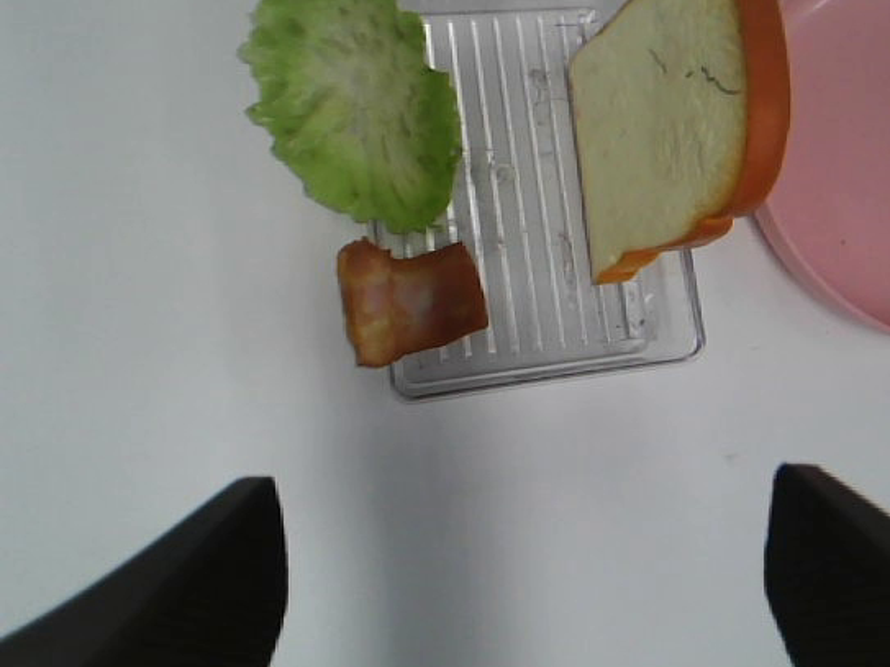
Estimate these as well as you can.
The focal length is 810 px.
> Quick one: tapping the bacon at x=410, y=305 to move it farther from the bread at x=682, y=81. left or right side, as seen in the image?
right
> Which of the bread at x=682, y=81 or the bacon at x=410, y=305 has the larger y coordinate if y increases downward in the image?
the bacon
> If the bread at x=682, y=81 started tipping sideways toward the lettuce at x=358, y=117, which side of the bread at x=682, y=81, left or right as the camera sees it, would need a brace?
left
